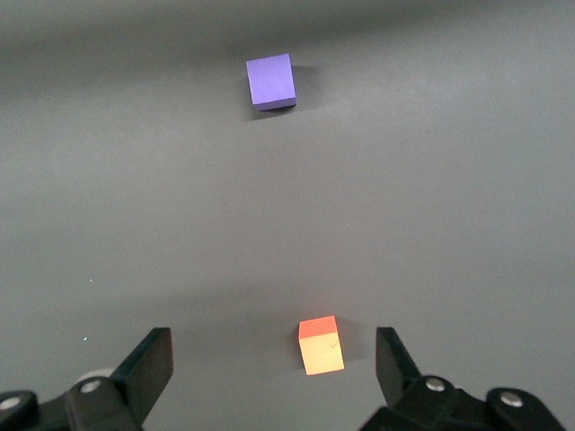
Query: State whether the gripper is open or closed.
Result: The gripper is open.
Query: distance the purple block at [270, 81] and the point at [423, 237]
Reply in plain English.
Result: 342 mm or so.
Query: What's the depth of the orange block at [320, 346] in this frame? Reply in plain English.
Result: The orange block at [320, 346] sits about 542 mm away.
Query: From where the camera stands, is the purple block at [270, 81] or the point at [237, 288] closer? Reply in plain English.
Result: That's the purple block at [270, 81].
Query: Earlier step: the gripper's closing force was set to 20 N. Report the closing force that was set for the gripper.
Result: 20 N
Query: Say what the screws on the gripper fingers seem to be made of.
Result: Shiny metal
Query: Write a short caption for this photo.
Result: Two coloured blocks before a robot gripper
